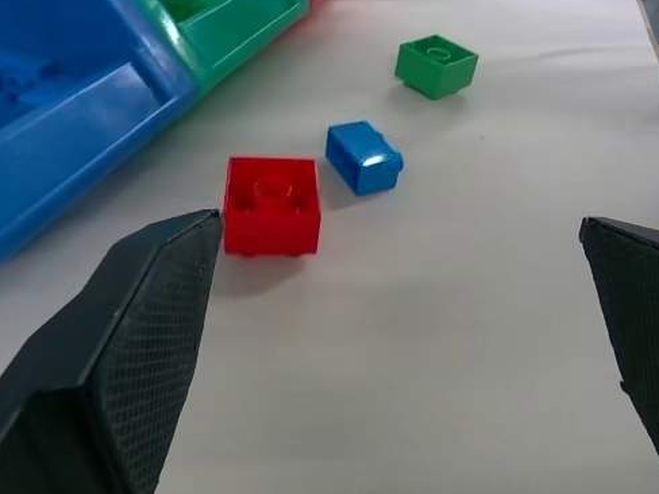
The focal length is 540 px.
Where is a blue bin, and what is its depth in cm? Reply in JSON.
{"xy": [12, 142], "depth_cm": 14.3}
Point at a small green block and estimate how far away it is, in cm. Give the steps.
Pixel: (434, 66)
Edges: (400, 49), (469, 84)
Size in the image = √((469 - 400)² + (84 - 49)²) = 77 px
True size ≈ 4.3 cm
Distance from the camera = focal length × true size / size in the image = 540 × 4.3 / 77 = 30.2 cm
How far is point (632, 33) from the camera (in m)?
0.413
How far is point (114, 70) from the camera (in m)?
0.178
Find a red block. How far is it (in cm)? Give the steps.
Pixel: (272, 209)
Edges: (223, 207), (319, 207)
Size in the image = 319 - 223 = 96 px
True size ≈ 3.0 cm
Distance from the camera = focal length × true size / size in the image = 540 × 3.0 / 96 = 16.9 cm
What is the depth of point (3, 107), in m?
0.193
